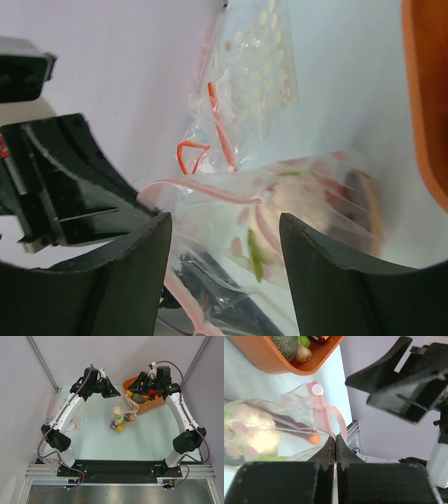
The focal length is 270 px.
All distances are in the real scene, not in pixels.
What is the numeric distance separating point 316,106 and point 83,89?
0.563 m

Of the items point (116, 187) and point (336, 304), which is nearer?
point (336, 304)

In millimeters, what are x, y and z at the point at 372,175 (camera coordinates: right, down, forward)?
(219, -1, 404)

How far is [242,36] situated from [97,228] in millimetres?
608

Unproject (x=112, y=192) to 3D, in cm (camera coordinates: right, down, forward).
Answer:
(-8.4, 1.2, 19.7)

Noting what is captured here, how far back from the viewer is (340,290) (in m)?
0.074

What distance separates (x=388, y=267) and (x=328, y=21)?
0.527 m

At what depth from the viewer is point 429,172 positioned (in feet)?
0.706

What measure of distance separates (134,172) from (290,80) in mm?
539

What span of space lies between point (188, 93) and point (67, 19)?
36.1 cm

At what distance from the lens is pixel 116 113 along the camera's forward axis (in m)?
0.739

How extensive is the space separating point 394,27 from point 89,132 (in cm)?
44.0

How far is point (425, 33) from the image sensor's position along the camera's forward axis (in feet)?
0.817

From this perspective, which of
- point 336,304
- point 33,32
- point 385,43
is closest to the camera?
point 336,304

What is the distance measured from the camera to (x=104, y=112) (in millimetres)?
720

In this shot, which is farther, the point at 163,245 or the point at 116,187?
the point at 116,187

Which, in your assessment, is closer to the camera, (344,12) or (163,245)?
(163,245)

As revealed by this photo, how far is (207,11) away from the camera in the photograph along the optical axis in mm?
788

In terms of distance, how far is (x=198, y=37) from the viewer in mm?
800

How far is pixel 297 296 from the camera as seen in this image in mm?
110

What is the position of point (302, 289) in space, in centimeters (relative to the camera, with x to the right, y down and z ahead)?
(2.9, 4.4, 10.5)

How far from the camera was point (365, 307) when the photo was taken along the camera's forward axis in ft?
0.198

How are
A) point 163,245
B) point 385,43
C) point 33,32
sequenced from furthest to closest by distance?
point 33,32, point 385,43, point 163,245
